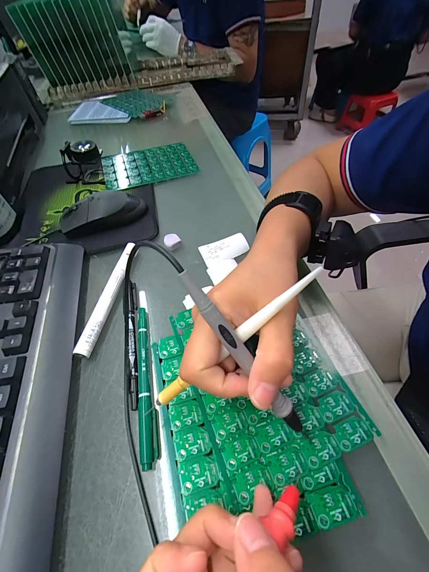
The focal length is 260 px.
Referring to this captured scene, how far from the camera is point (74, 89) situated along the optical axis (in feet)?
2.216

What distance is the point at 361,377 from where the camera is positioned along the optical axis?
0.752 feet

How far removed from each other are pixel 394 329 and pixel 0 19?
1228 millimetres

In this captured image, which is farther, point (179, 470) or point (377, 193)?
point (377, 193)

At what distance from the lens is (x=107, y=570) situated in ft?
0.544

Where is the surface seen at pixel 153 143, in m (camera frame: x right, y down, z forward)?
(-0.140, -0.327, 0.603)

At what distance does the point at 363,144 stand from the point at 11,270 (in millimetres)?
404

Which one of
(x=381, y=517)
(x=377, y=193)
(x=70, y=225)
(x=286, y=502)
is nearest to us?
(x=286, y=502)

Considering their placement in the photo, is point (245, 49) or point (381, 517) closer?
point (381, 517)

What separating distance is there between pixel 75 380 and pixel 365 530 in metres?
0.247

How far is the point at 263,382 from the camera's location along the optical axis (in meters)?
0.148

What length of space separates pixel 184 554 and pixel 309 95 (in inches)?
101.33

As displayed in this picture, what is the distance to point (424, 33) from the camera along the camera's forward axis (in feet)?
5.285

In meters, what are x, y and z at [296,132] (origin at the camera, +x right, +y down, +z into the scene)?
(0.580, -1.088, 1.864)

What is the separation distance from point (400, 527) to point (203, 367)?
0.555 feet

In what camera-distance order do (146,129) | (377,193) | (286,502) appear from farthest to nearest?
(146,129)
(377,193)
(286,502)

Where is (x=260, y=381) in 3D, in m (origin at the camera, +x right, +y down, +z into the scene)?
(0.026, 0.054, 0.148)

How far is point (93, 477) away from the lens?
196mm

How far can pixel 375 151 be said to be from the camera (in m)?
0.271

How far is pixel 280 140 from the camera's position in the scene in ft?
6.259

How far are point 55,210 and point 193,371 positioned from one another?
1.228 feet

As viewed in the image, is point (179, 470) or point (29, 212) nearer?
point (179, 470)

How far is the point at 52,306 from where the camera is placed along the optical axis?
269 mm
